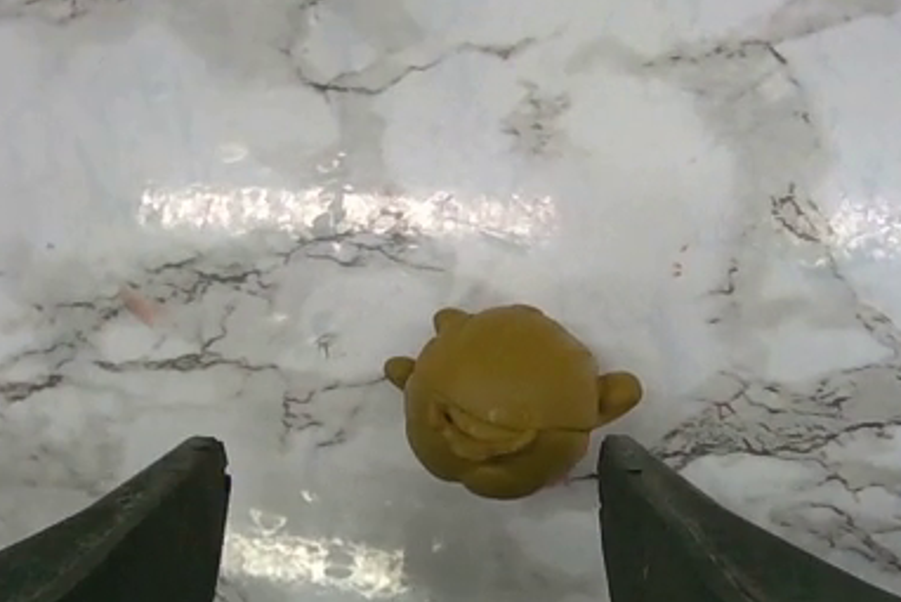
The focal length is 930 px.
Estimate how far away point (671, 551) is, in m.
0.102
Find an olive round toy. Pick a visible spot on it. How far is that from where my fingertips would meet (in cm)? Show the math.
Where the fingertips would meet: at (409, 465), depth ≈ 14.9 cm
Olive round toy: at (505, 395), depth ≈ 15.8 cm
Ahead = object depth - fingertip depth = 15.8 - 14.9 = 0.9 cm
Right of the fingertips ≈ 1.6 cm
Down from the fingertips ≈ -1.1 cm
Straight-line distance = sqrt(ahead^2 + right^2 + down^2) = sqrt(0.9^2 + 1.6^2 + (-1.1)^2) = 2.1 cm
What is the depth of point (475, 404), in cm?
15.8
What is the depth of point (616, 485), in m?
0.134
